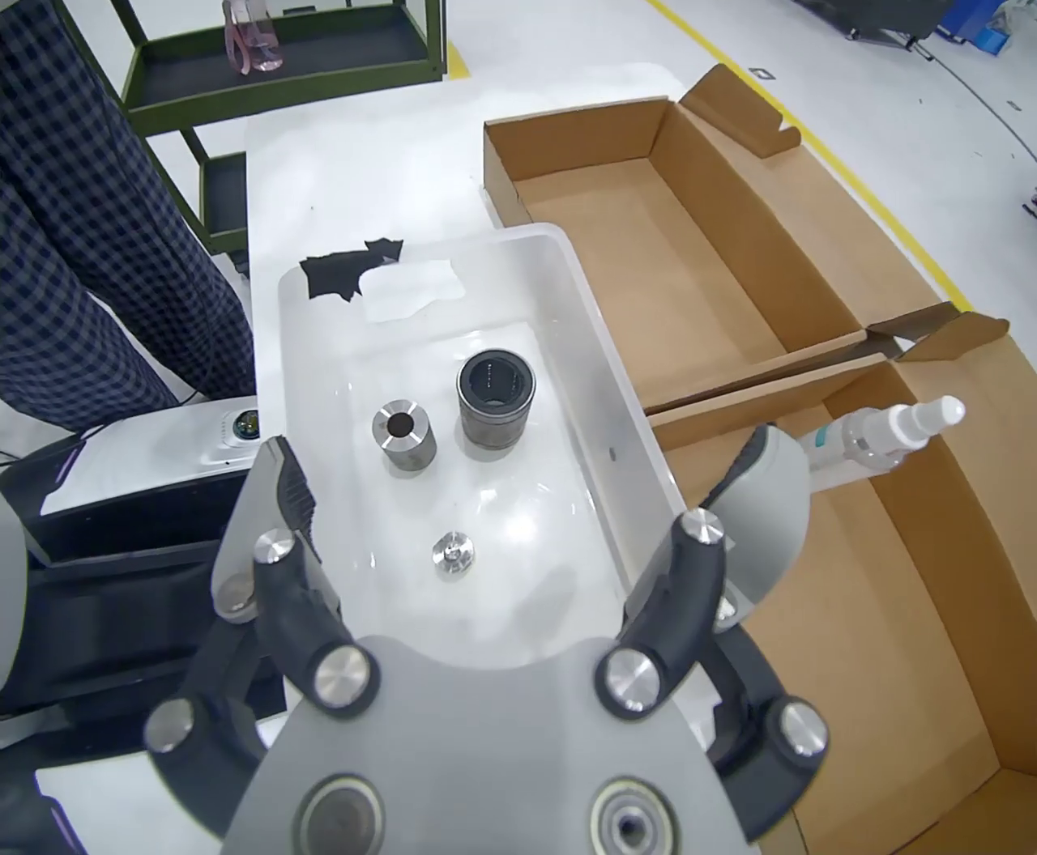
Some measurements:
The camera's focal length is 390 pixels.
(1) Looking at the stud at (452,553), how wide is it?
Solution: Approximately 2.6 centimeters.
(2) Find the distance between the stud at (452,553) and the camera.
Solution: Estimated at 24.6 centimeters.
